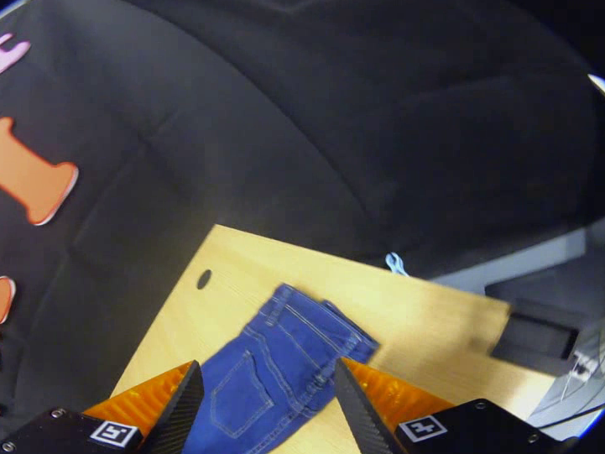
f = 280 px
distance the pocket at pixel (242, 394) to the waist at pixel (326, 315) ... 14.8 cm
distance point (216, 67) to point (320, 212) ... 46.3 cm
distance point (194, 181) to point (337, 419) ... 62.4 cm
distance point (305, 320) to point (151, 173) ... 51.5 cm
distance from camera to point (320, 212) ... 68.3 cm
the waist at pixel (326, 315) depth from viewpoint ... 27.0 cm
